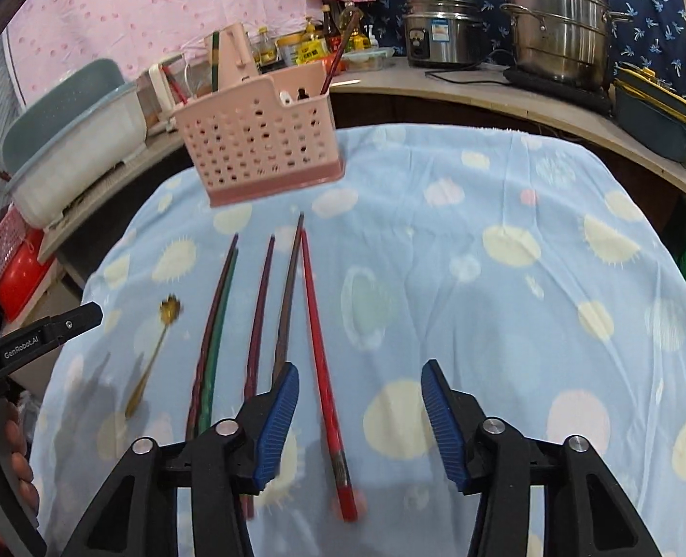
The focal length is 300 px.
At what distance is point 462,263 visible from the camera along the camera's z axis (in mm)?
216

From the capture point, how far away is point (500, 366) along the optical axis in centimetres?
15.6

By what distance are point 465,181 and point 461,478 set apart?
292 mm

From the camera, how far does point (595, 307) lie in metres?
0.16

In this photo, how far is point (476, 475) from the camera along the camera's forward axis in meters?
0.06

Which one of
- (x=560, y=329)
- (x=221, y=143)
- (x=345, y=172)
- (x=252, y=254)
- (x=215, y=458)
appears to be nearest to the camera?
(x=215, y=458)

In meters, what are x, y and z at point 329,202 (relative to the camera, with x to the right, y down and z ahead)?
(-0.014, -0.078, 0.301)

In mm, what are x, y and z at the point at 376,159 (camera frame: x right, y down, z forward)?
(40, -150, 356)

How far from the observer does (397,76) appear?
668mm

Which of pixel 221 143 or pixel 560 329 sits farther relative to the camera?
pixel 221 143

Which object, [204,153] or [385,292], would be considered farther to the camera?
[204,153]

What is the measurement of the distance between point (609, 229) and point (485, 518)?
280 millimetres

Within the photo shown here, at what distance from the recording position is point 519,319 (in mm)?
173

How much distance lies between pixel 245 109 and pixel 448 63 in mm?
748

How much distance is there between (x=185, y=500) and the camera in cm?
13.2

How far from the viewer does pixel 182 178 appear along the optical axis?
46.0 cm

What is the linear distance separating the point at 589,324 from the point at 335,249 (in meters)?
0.21

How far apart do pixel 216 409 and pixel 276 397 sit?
11.7cm

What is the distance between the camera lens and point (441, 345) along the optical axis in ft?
0.58

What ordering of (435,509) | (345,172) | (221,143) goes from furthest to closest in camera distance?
(345,172), (221,143), (435,509)

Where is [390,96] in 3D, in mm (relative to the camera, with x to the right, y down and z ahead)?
(112, -462, 653)

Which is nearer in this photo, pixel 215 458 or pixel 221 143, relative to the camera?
pixel 215 458

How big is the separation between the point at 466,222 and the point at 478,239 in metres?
0.02
